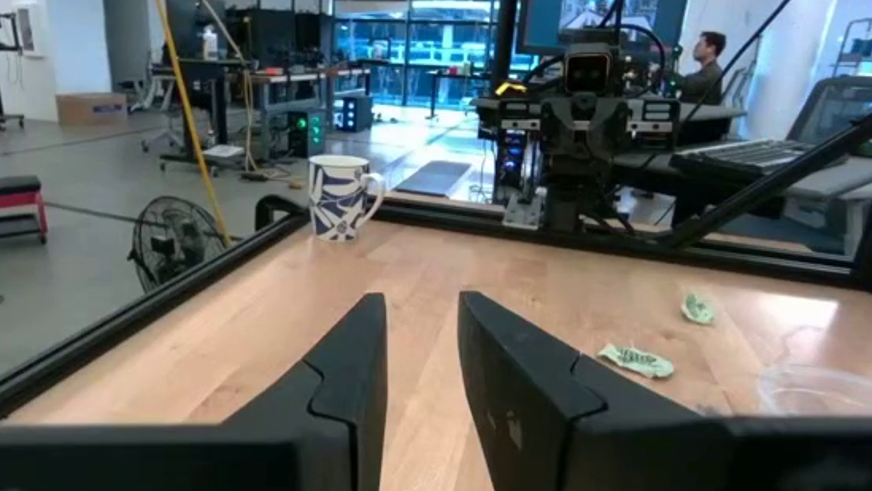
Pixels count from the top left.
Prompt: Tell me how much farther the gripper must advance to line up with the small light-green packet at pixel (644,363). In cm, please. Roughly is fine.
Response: It's 27 cm.

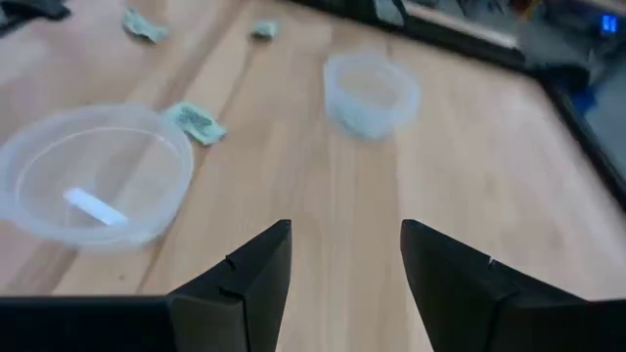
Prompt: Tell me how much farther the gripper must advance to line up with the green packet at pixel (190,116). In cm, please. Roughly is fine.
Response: It's 21 cm.

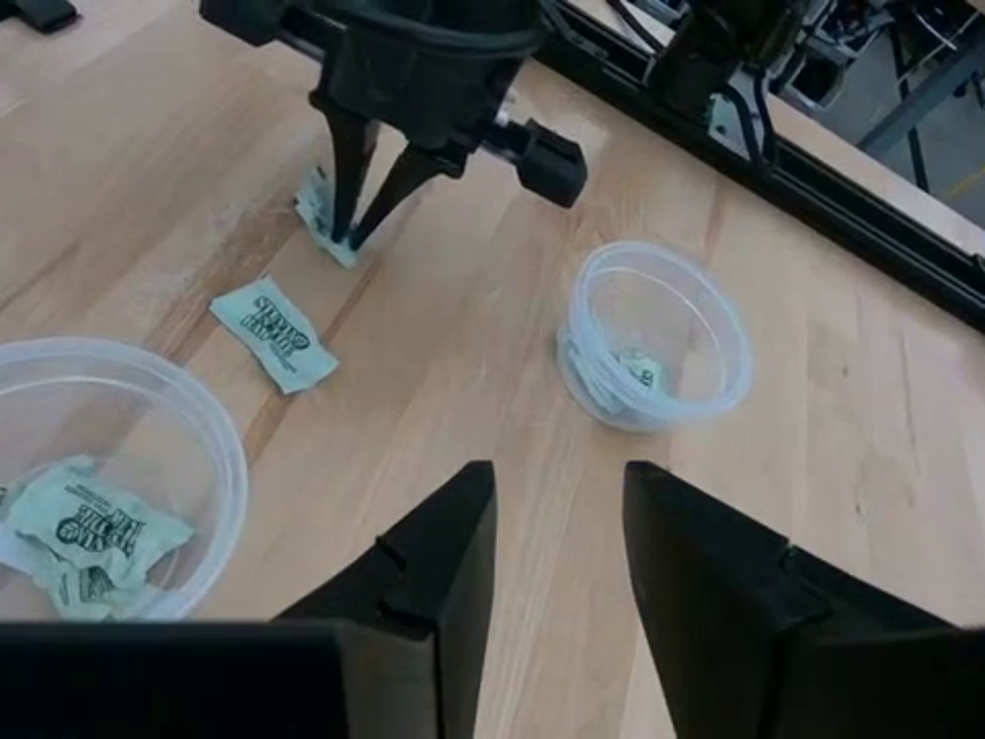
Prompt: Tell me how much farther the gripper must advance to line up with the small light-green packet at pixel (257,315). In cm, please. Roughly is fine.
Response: It's 20 cm.

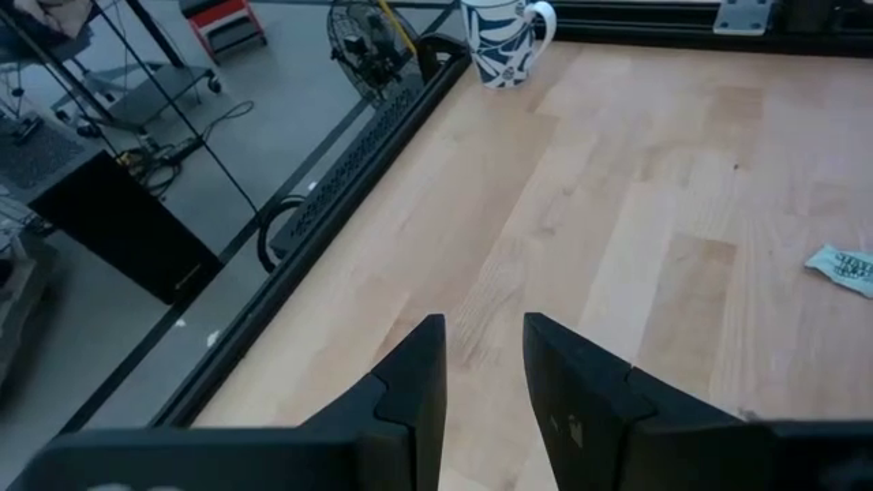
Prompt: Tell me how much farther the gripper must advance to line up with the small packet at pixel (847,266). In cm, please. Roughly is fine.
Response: It's 20 cm.

